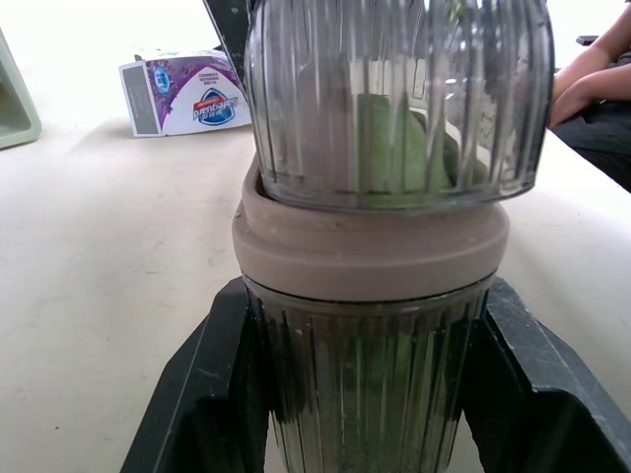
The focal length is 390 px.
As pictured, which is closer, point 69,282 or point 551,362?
point 551,362

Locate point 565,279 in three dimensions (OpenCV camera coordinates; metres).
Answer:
(0.100, 0.015, 0.157)

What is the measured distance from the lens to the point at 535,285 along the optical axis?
0.15 meters

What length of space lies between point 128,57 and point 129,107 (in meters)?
0.04

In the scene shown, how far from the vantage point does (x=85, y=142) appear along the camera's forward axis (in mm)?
319

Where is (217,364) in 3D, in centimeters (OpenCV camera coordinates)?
(-1.6, 2.0, 6.3)

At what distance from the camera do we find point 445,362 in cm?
6.6

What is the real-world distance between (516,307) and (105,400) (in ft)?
0.40

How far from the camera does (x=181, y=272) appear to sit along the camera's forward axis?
0.564 feet

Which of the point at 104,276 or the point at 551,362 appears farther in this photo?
the point at 104,276

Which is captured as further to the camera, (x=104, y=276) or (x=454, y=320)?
(x=104, y=276)

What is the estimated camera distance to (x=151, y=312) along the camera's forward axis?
6.03 inches

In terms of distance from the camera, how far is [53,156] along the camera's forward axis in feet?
0.98

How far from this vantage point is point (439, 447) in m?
0.08

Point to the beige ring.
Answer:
(369, 251)

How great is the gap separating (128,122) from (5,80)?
0.09 m

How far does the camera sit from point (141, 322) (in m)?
0.15

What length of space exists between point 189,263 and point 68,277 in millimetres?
56
